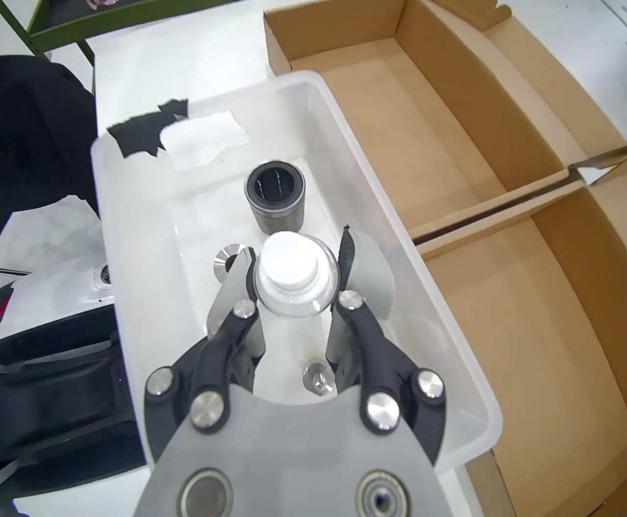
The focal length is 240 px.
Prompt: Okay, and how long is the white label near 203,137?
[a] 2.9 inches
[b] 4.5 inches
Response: [a]

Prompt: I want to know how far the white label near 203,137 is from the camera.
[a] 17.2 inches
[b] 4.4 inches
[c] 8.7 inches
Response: [c]

